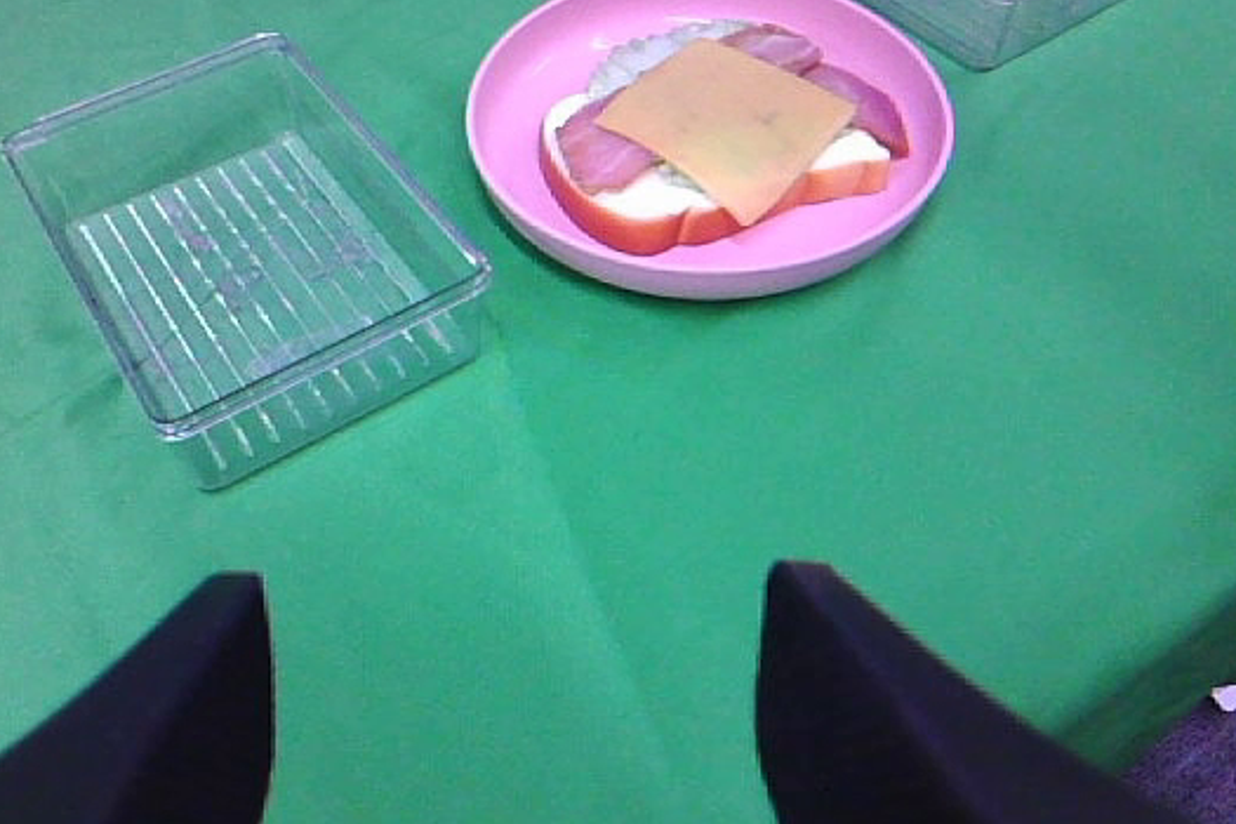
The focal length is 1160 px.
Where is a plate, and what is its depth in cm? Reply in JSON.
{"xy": [547, 55], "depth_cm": 56.5}
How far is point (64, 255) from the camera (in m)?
0.445
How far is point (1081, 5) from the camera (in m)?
0.576
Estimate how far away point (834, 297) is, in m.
0.478
